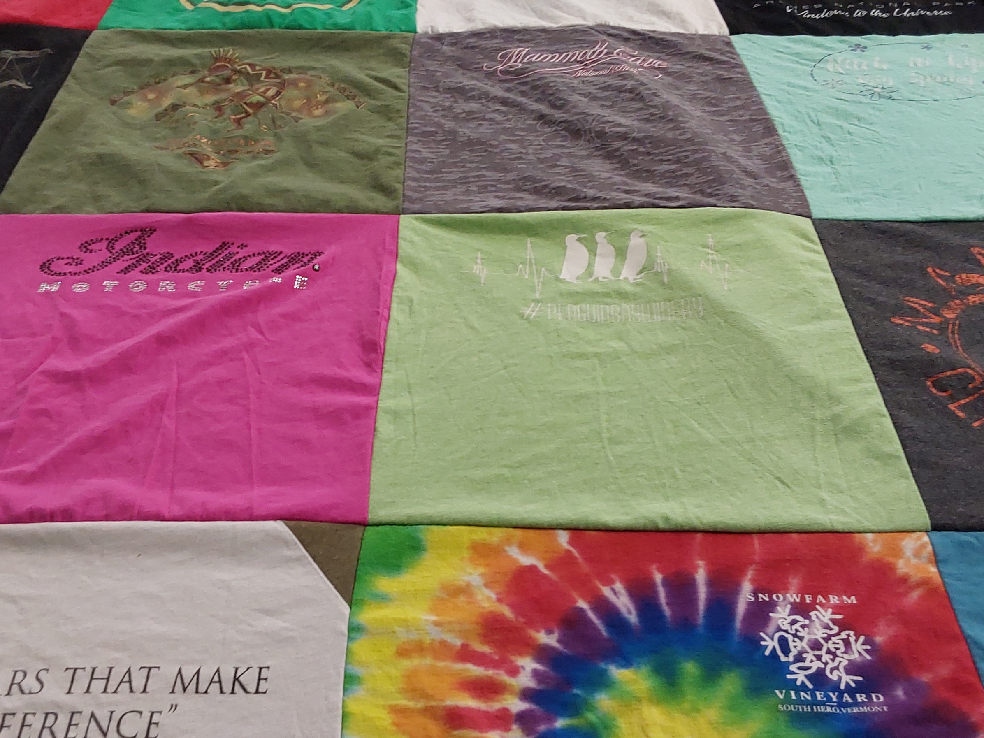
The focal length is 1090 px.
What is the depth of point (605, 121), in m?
1.167
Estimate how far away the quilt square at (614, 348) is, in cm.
89.4
